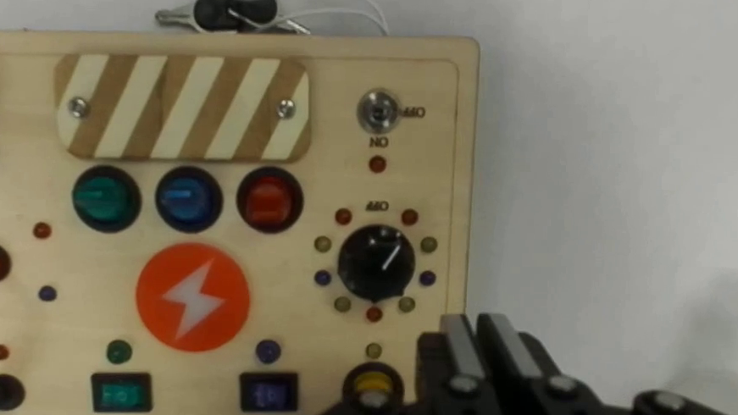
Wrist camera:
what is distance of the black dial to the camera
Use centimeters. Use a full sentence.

The depth of the black dial is 20.6 cm.

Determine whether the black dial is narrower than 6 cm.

yes

